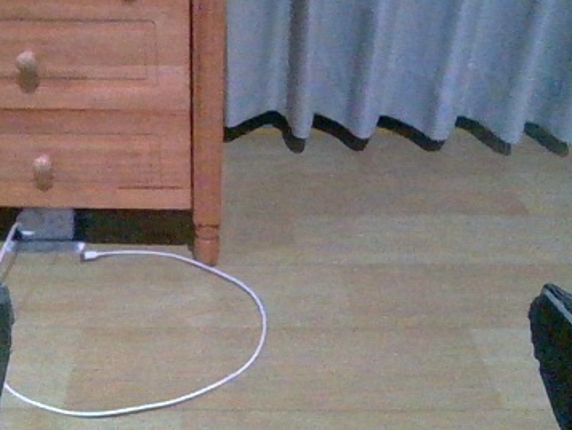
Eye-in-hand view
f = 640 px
depth of the point at 316,48
Answer in mm. Number only. -> 1100
Work out whether the point at 26,204 or the point at 197,414 is the more distant one. -> point at 26,204
How much is the distance from the point at 399,56 to the point at 316,48 in mm? Number only. -> 142
What's the range from the camera to the point at 149,47 in mm? Number only. -> 716
Estimate the camera's range to the point at 471,288. Answer in mm. Number only. -> 949
Which is at less depth: the point at 402,138 or the point at 399,56? -> point at 399,56
Calculate the distance from the point at 149,47 to the point at 197,414. Answer in mm. Number only. -> 424
